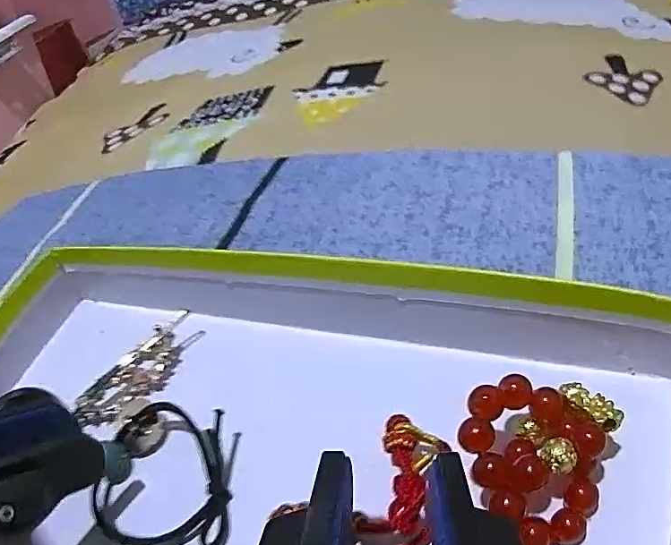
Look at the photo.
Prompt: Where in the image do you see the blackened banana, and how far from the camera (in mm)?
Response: I can't tell, because I don't see any blackened banana.

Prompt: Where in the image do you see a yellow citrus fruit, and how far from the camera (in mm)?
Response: No yellow citrus fruit in view, so I can't say.

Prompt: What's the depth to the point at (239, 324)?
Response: around 218 mm

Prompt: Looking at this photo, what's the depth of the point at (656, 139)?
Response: around 375 mm

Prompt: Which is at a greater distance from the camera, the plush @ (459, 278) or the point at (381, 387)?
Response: This photo doesn't show any plush.

